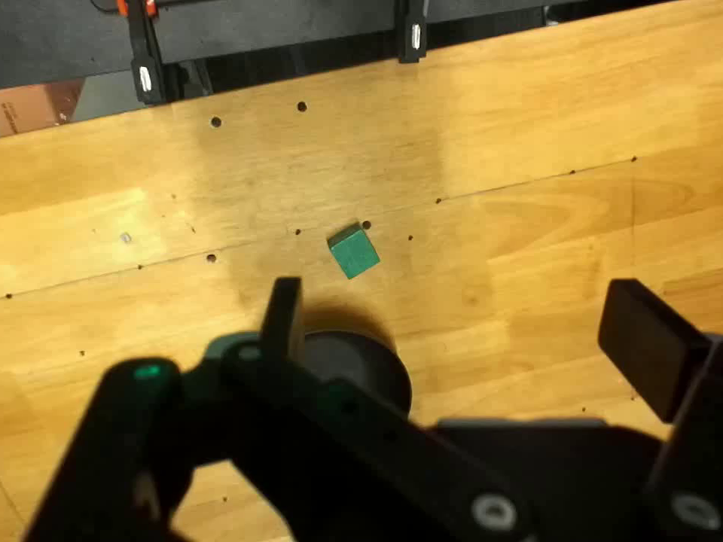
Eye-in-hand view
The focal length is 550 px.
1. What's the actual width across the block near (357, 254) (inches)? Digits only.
1.5
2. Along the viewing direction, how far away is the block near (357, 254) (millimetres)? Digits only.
541
